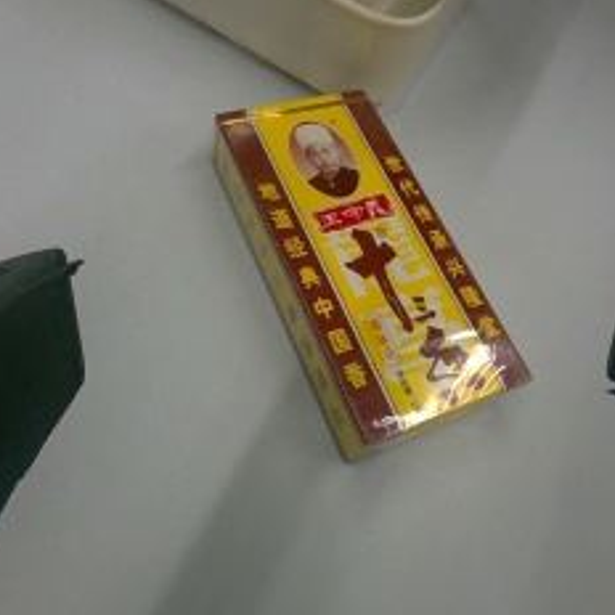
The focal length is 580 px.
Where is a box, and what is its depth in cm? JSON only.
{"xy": [406, 351], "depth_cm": 16.7}
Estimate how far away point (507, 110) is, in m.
0.26
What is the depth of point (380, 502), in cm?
16.9
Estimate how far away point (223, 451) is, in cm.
16.6
